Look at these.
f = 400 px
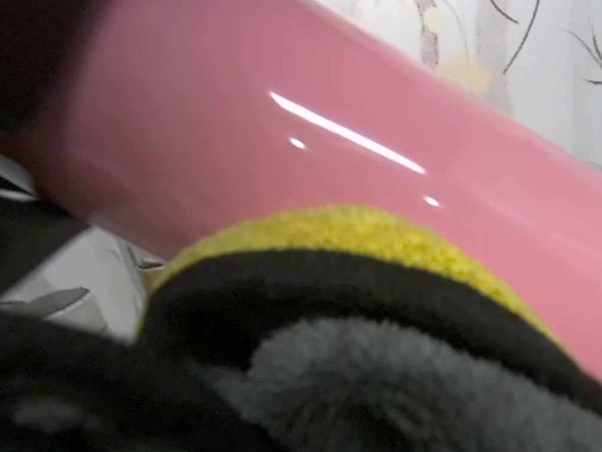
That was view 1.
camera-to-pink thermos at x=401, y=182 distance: 7 centimeters
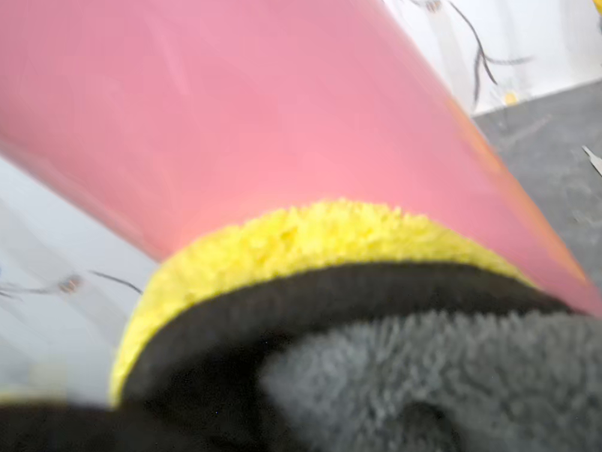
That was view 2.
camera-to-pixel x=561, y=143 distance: 44 centimeters
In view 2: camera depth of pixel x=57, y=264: 58 centimeters
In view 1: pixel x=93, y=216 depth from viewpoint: 9 centimeters
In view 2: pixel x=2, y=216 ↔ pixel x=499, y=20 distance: 70 centimeters
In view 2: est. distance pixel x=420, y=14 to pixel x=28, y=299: 66 centimeters
